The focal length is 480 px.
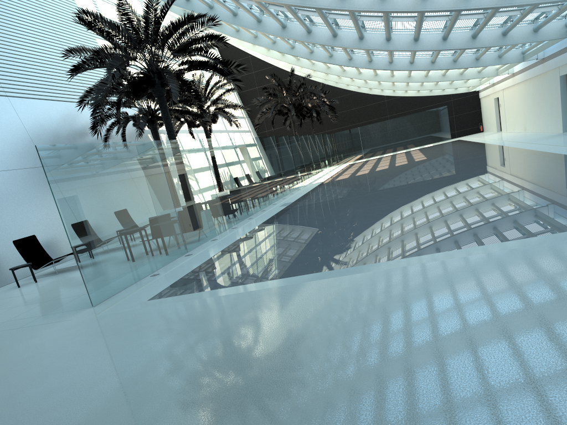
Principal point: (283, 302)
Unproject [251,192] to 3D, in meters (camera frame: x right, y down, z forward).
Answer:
(-1.15, -3.87, 17.08)

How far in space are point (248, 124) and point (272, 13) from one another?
27251mm

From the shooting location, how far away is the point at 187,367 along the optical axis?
451 centimetres

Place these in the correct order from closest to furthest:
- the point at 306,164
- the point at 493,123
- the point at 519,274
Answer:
the point at 519,274
the point at 306,164
the point at 493,123

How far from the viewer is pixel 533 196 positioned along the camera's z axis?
28.9ft

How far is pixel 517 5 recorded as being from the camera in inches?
434

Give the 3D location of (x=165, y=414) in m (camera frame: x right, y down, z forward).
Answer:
(-0.90, 0.86, 3.69)

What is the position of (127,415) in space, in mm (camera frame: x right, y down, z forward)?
(-1237, 895, 3819)

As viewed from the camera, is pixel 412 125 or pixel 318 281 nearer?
pixel 318 281

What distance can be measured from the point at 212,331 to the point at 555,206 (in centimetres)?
587

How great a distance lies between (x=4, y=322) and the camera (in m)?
8.59

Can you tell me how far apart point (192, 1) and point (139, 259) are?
1341 centimetres

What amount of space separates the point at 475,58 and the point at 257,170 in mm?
11986

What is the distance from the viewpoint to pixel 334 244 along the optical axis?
8750 millimetres

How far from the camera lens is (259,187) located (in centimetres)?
1820

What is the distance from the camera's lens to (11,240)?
1446 centimetres

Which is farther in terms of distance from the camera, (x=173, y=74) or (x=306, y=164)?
(x=306, y=164)

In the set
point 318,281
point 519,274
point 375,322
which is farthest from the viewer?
point 318,281

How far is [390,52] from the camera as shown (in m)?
19.6

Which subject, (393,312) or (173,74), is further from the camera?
(173,74)

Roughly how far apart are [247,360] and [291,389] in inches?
32.8

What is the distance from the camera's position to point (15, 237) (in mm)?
14642

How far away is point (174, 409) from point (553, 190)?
8.35 meters
